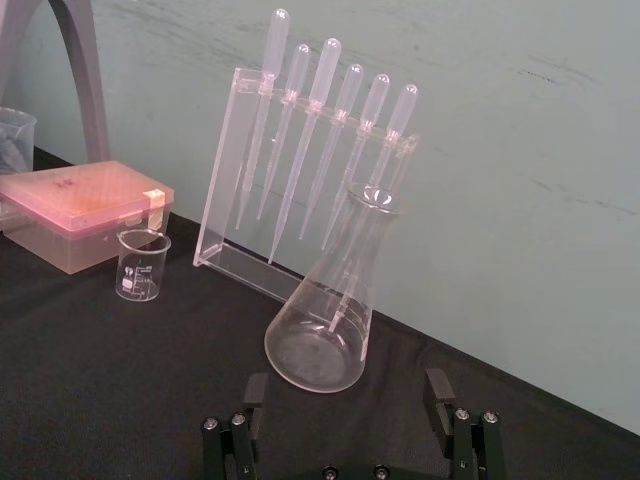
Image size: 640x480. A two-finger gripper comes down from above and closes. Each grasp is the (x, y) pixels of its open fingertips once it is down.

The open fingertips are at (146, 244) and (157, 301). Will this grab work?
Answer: Yes

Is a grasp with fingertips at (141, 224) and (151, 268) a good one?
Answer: No

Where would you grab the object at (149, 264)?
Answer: [[99, 266], [178, 273]]

